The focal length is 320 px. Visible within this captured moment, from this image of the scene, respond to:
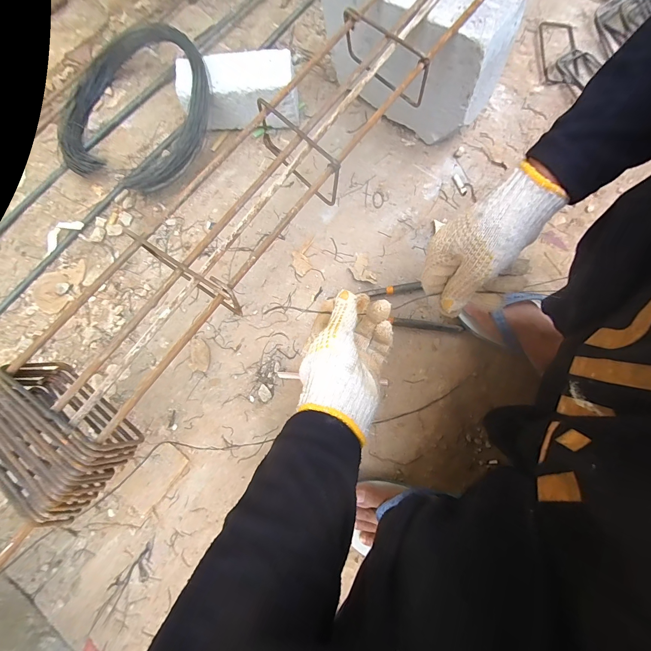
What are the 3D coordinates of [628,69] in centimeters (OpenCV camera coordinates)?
(20.4, -17.3, 21.3)

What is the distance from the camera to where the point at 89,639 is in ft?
1.397

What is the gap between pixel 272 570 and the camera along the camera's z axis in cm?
16.5

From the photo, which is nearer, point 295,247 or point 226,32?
point 295,247

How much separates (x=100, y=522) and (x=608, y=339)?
2.108 feet

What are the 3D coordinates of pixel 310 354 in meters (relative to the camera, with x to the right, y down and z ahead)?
(-0.013, 0.025, 0.271)

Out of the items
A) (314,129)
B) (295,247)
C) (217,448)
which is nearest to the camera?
(314,129)

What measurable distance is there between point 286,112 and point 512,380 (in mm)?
609

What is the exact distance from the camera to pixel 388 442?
486 millimetres

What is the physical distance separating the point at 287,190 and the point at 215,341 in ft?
0.997

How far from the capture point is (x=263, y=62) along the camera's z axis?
52.7 centimetres

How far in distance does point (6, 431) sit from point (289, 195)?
504 mm

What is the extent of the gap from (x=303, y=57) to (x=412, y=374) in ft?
2.207

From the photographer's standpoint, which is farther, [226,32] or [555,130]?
[226,32]

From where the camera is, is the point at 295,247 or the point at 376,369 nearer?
the point at 376,369

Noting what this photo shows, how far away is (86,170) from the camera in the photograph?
0.554 m

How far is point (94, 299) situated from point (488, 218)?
0.599m

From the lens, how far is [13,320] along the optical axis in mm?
538

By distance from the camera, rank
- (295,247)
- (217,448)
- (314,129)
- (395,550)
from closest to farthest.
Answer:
1. (395,550)
2. (314,129)
3. (217,448)
4. (295,247)

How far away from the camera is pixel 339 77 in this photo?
0.608 metres

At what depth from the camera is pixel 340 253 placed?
0.560m

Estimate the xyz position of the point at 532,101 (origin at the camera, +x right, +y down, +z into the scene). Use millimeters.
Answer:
(398, -431, 607)

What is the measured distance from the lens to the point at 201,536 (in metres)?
0.455
